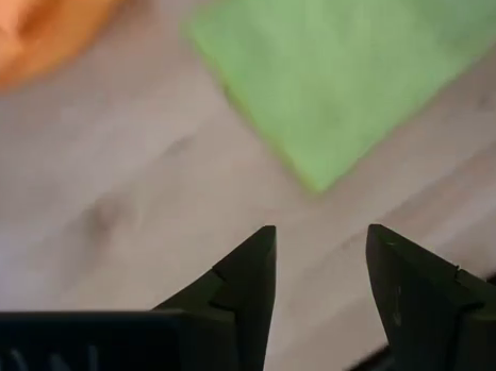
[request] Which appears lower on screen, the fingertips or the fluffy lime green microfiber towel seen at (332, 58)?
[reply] the fingertips
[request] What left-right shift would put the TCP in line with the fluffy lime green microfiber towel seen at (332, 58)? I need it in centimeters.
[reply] right by 2.5 centimeters
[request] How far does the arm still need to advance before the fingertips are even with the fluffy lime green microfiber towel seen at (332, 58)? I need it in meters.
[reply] 0.177 meters
